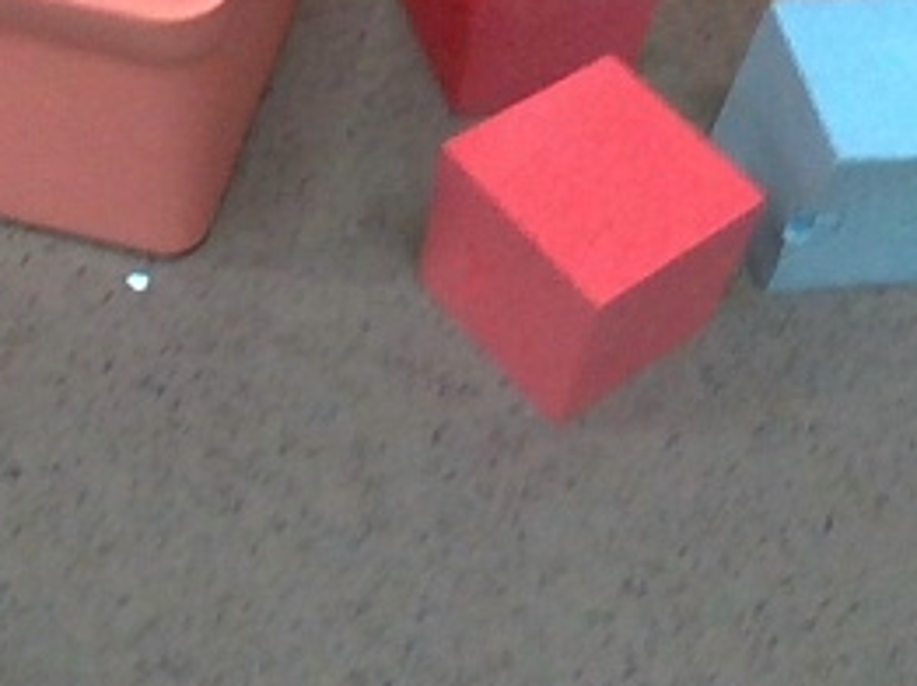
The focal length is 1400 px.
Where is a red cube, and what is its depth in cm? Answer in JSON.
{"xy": [589, 222], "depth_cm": 33.5}
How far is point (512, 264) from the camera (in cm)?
34.4
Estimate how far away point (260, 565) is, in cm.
33.6
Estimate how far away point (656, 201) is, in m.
0.34
